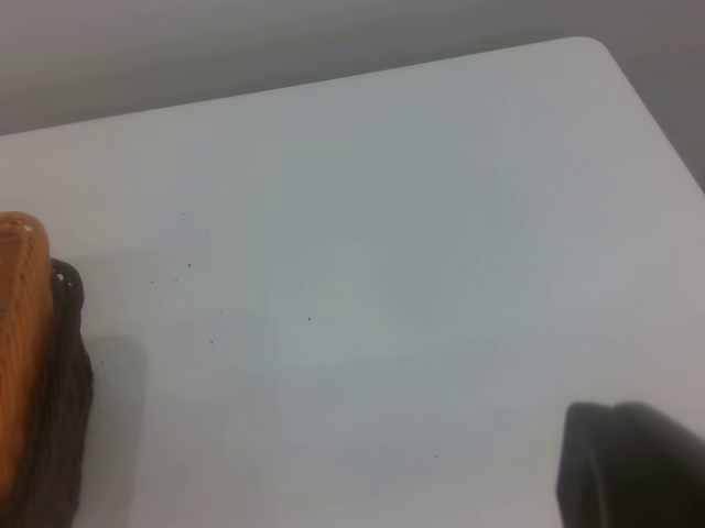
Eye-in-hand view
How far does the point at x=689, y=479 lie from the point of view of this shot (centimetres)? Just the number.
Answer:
9.7
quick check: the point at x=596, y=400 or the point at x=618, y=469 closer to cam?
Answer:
point at x=618, y=469
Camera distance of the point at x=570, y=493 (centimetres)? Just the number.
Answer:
12.1
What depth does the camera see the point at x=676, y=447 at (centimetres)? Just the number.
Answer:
10.5
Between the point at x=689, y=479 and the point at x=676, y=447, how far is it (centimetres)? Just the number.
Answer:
0.9
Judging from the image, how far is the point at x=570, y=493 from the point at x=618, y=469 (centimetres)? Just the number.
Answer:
2.5
